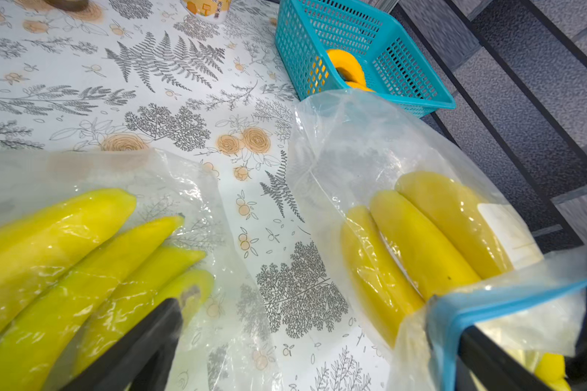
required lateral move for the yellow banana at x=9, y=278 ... Left.
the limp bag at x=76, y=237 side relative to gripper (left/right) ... Left.
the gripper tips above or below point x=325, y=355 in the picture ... Above.
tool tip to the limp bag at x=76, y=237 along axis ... 4 centimetres.
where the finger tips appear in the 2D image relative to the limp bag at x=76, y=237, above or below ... Below.
